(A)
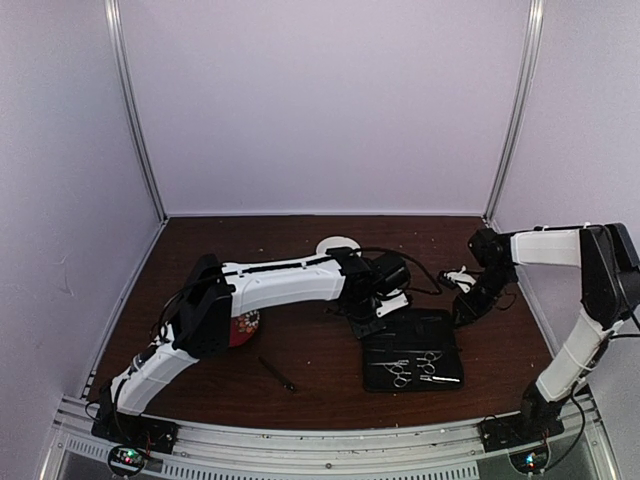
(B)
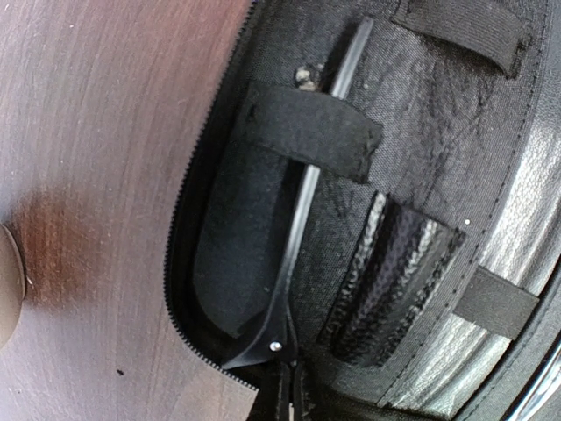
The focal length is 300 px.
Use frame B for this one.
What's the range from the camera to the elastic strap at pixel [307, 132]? From where the picture was taken, the elastic strap at pixel [307, 132] is about 8.0 centimeters away.
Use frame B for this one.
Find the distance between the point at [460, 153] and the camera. The camera sees the point at [460, 153] at a depth of 7.6 centimeters.
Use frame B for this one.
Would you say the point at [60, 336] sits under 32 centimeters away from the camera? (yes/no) yes
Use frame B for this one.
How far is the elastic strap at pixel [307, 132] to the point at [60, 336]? In the real scene, the elastic strap at pixel [307, 132] and the point at [60, 336] are separated by 19.3 centimeters, point to point.
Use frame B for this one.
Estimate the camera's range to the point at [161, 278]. The distance between the lens and the point at [161, 278] is 11.2 centimeters.
